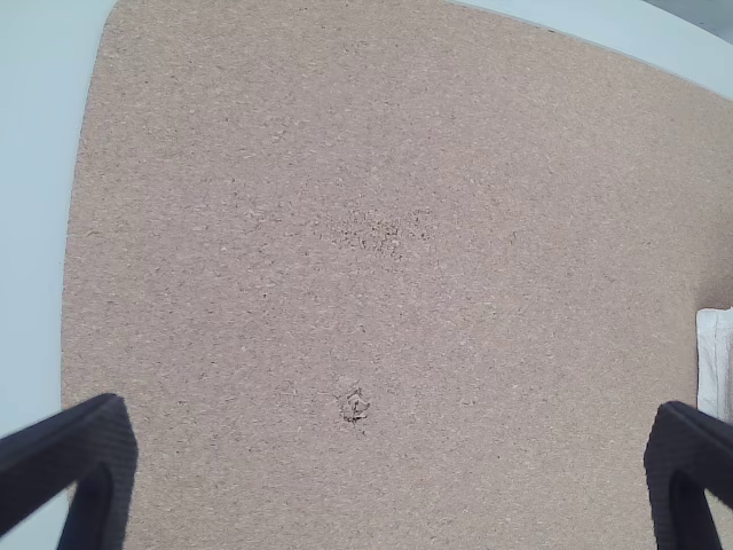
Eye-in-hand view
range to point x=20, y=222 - 207 mm
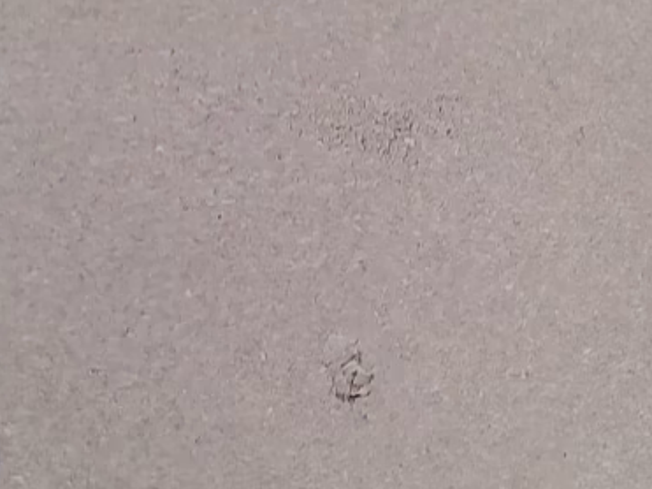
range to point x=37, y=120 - 244 mm
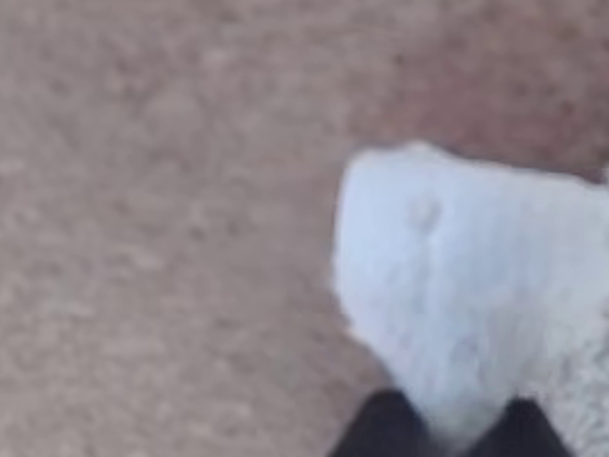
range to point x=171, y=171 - 93 mm
